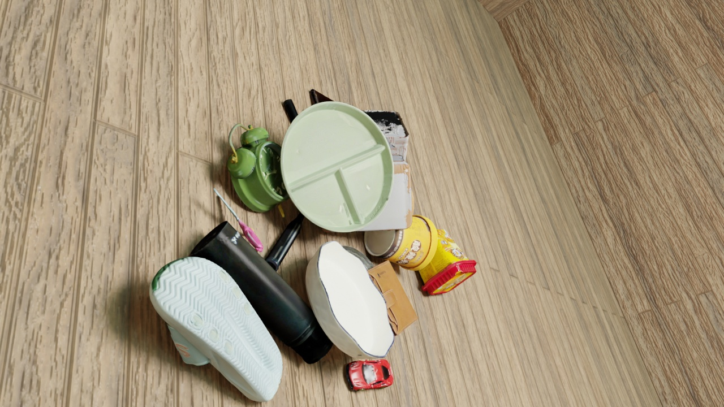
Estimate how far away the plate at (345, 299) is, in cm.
83.9
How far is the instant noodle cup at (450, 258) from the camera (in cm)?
118.0
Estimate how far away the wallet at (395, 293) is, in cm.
98.2
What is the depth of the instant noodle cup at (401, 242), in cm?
107.5
